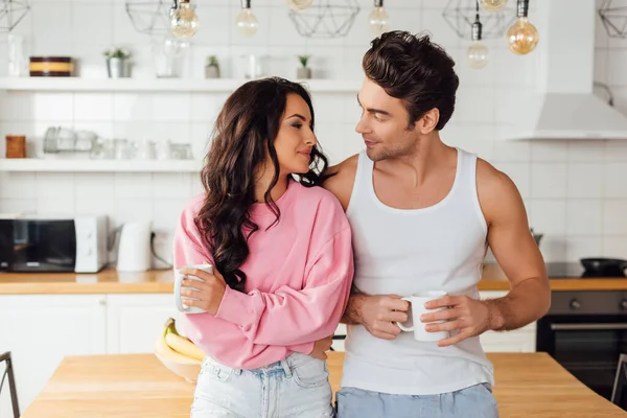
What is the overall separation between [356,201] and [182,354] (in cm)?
64

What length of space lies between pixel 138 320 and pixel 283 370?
210 cm

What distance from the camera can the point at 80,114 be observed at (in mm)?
4141

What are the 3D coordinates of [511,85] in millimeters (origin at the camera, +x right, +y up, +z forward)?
(1048, 655, 4273)

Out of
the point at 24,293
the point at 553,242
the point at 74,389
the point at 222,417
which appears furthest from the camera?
the point at 553,242

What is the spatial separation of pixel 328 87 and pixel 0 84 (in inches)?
62.8

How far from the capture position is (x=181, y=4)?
237cm

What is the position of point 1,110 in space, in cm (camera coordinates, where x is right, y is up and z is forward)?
(-160, 51, 413)

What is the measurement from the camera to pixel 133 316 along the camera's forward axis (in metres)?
3.65

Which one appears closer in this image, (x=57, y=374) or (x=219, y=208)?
(x=219, y=208)

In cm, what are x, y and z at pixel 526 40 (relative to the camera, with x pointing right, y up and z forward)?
(66, 52, 251)

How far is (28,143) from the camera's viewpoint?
414 cm

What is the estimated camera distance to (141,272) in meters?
3.94

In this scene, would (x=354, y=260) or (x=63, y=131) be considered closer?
(x=354, y=260)

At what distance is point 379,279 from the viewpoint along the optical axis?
72.1 inches

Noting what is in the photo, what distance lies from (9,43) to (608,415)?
3.30 m

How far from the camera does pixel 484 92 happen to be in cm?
427

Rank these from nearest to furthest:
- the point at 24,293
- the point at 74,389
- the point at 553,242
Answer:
the point at 74,389, the point at 24,293, the point at 553,242

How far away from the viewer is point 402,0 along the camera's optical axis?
4.21 metres

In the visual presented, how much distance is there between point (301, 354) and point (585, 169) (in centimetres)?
304

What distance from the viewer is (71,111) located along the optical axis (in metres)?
4.14

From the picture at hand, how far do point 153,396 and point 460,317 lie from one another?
0.86 meters

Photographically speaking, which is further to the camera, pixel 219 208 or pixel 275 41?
pixel 275 41
